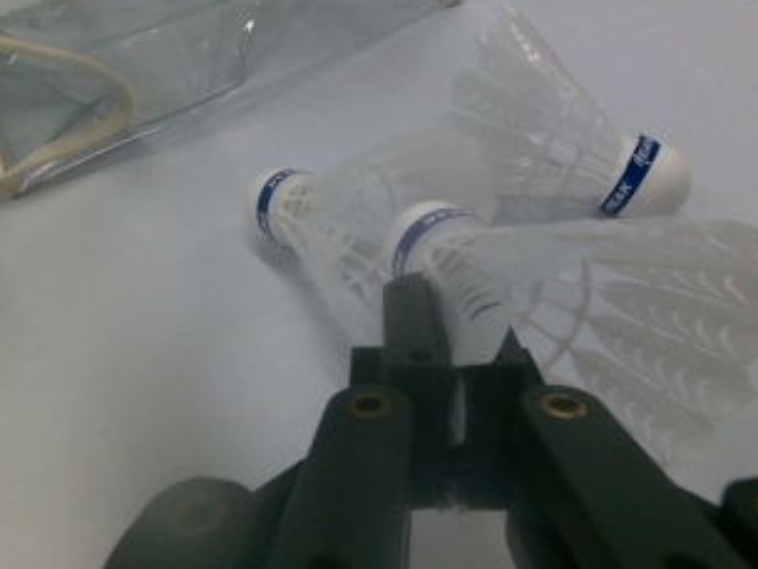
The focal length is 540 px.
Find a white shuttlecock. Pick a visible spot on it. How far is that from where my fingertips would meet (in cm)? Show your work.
Where the fingertips would meet: pixel (427, 316), depth ~ 11.2 cm
White shuttlecock: pixel (577, 170), depth ~ 16.8 cm
Forward = object depth - fingertip depth = 16.8 - 11.2 = 5.6 cm
Right of the fingertips ~ 5.1 cm
Down from the fingertips ~ -4.2 cm
Distance = sqrt(forward**2 + right**2 + down**2) = sqrt(5.6**2 + 5.1**2 + (-4.2)**2) = 8.7 cm
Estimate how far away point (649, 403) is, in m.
0.112
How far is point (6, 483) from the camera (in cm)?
14.7
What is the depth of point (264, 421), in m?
0.150
